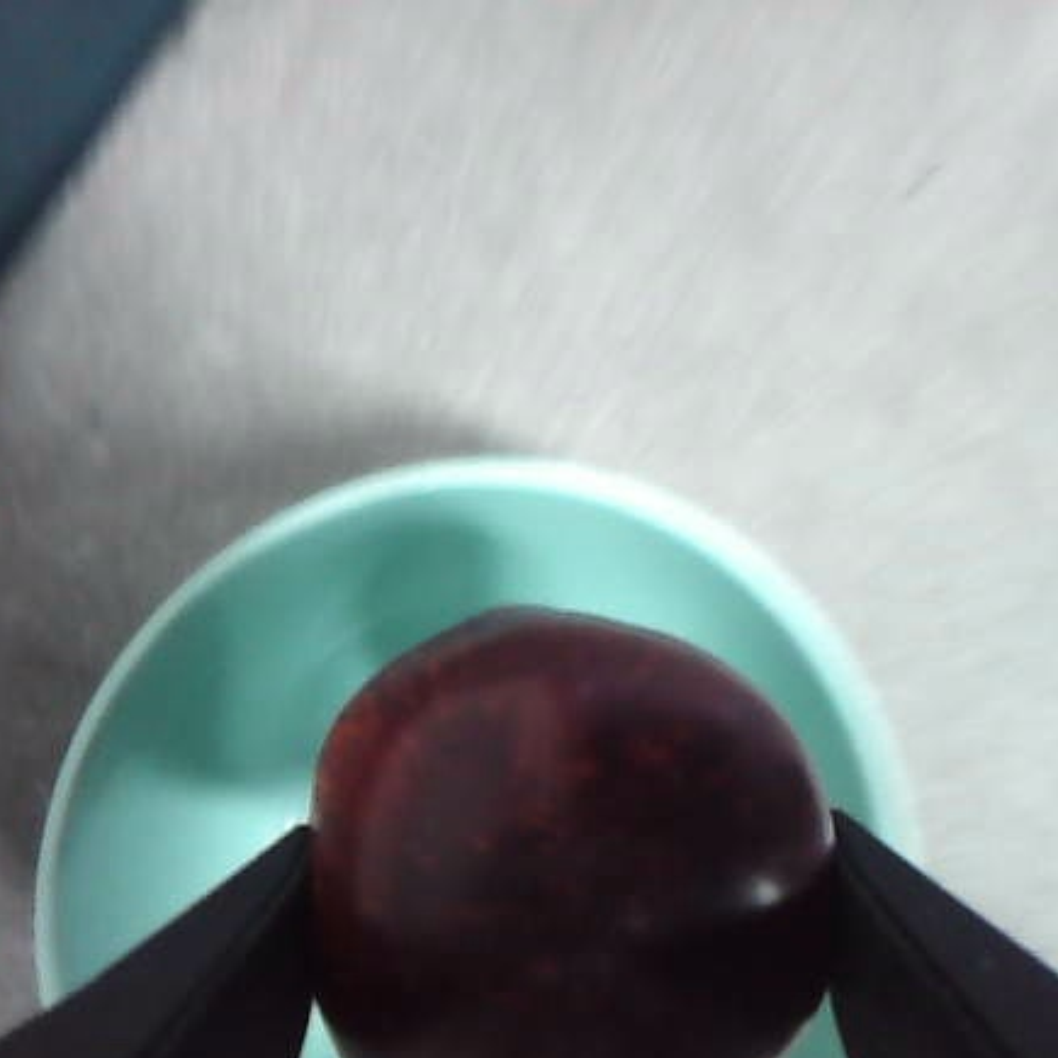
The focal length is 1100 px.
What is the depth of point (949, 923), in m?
0.10
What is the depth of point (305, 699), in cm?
19.7
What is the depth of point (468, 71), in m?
0.23
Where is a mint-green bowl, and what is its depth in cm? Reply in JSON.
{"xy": [186, 772], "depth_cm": 17.2}
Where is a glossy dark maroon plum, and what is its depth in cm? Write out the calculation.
Position in the image: (575, 828)
Opposite edges: (315, 867), (827, 887)
Size in the image = √((827 - 315)² + (887 - 867)²) = 512 px
True size ≈ 5.0 cm
Distance from the camera = focal length × true size / size in the image = 1100 × 5.0 / 512 = 10.7 cm
